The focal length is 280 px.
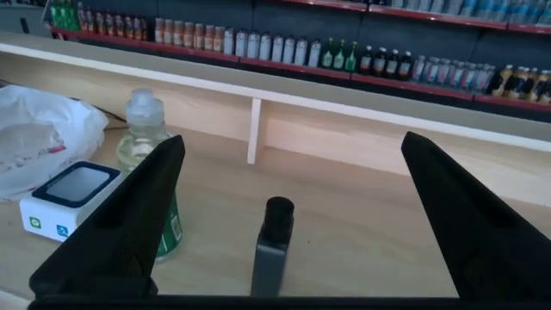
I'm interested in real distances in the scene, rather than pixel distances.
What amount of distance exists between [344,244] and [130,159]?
35.1 centimetres

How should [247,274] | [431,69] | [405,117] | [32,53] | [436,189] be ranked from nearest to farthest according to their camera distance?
[436,189]
[247,274]
[405,117]
[32,53]
[431,69]

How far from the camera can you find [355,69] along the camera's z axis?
1.991 meters

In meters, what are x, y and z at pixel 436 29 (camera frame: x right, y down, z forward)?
(1.082, -0.839, 1.855)

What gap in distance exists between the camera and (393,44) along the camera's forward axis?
1961 mm

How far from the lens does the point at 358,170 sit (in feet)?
2.227

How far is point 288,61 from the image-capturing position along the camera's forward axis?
2.094 m

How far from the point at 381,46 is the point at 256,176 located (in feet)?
5.876

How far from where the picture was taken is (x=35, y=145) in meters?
0.613

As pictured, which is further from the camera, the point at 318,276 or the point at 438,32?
the point at 438,32

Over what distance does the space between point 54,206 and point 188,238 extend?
0.184 meters

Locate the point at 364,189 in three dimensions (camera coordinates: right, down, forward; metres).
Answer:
(0.196, 0.076, 0.611)

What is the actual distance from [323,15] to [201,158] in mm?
1755

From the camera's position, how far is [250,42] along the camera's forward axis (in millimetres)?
2066

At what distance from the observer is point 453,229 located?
0.303 ft

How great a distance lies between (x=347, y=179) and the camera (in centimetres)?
63.9

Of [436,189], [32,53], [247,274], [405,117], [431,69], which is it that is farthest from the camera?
[431,69]

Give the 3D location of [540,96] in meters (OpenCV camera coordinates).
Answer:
(1.634, -0.365, 1.712)

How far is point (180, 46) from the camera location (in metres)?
2.105

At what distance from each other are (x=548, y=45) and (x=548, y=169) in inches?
71.40

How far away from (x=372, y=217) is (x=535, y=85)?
6.226 ft

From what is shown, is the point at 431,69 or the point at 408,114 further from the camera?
the point at 431,69

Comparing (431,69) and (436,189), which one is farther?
(431,69)
